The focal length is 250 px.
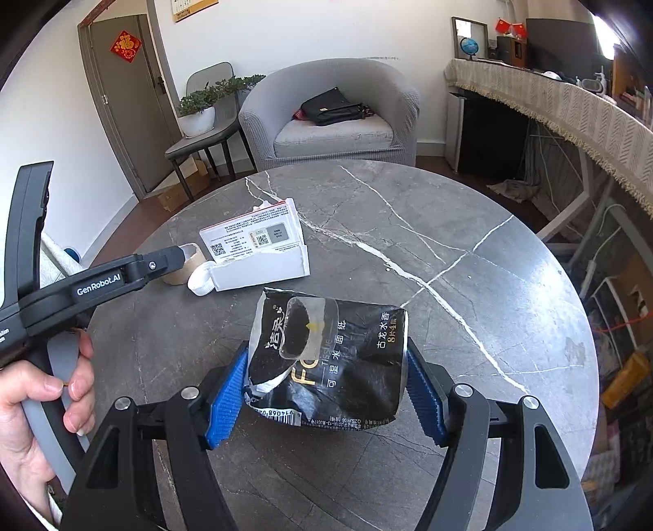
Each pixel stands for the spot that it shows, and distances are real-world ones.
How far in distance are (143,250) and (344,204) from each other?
9.98 inches

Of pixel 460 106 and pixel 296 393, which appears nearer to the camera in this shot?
pixel 296 393

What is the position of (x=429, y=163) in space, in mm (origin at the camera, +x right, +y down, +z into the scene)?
(646, -691, 1351)

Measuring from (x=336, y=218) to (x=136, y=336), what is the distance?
0.216 meters

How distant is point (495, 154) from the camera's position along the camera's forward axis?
1077 millimetres

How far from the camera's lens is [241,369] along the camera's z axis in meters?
0.094

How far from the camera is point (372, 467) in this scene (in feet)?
0.319

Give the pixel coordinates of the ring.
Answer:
[192, 262]

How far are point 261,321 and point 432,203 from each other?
204 millimetres

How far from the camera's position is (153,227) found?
4.482 feet

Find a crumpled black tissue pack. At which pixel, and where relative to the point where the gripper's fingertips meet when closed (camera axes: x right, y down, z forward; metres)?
(339,368), offset (0.004, 0.001, -0.033)

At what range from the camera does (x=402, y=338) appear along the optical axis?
4.03 inches

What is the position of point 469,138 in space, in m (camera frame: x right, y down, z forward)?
(0.789, -0.751, 1.060)

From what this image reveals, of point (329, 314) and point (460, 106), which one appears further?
point (460, 106)

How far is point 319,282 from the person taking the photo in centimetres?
18.2

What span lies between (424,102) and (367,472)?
166.3 cm

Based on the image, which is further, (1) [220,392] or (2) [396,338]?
(2) [396,338]

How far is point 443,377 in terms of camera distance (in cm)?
8.1

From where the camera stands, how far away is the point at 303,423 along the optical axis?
8.6 cm
